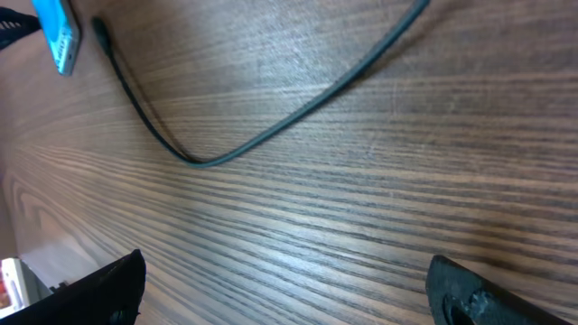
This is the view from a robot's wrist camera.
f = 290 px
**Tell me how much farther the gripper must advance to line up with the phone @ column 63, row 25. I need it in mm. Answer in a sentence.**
Along the tool axis, the phone @ column 63, row 25 sits beyond the tool tip by 221 millimetres.

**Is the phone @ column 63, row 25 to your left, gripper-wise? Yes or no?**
yes

